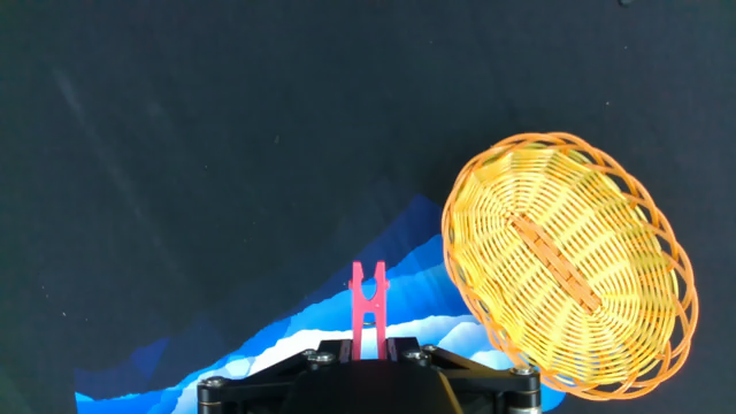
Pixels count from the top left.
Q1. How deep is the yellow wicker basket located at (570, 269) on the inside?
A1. 36 mm

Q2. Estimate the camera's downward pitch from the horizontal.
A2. 79°

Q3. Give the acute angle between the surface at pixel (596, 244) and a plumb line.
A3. 82°

